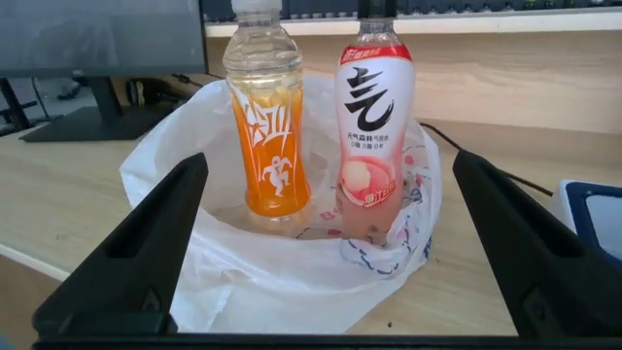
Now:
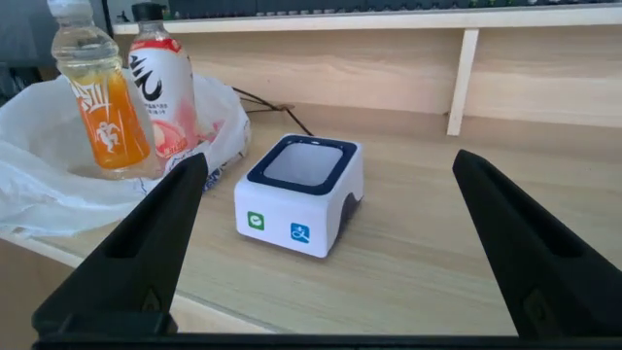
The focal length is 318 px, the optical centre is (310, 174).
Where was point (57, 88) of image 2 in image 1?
[202, 110]
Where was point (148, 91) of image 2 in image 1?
[369, 118]
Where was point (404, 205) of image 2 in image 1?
out of view
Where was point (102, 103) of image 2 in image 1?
[281, 131]
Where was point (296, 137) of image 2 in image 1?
[579, 184]
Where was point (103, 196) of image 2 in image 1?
[314, 272]
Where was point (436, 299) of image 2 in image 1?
out of view
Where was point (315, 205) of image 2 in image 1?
out of view
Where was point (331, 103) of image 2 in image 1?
[464, 119]
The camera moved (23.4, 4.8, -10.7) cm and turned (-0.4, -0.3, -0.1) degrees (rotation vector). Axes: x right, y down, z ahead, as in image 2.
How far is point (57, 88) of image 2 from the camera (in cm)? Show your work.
Same point in image 1: (202, 110)
Lens distortion: small
Corrected for the turn = (202, 110) rotated by (0.4, 0.3, 0.1) degrees = (204, 108)
Parallax in x = 204 − 57 = 147 px
Pixels from centre = 204 − 310 = -106 px
Depth = (focal length × move right − pixels from centre × move ahead) / parallax = (318 × 23.4 − (-106) × (-10.7)) / 147 = (7441.2 − 1134.2) / 147 = 6307 / 147 = 42.9 cm
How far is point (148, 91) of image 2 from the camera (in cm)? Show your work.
Same point in image 1: (369, 118)
Lens distortion: small
Corrected for the turn = (369, 118) rotated by (0.4, 0.3, 0.1) degrees = (371, 116)
Parallax in x = 371 − 148 = 223 px
Pixels from centre = 371 − 310 = 61 px
Depth = (focal length × move right − pixels from centre × move ahead) / parallax = (318 × 23.4 − 61 × (-10.7)) / 223 = (7441.2 − (-652.7)) / 223 = 8093.9 / 223 = 36.3 cm
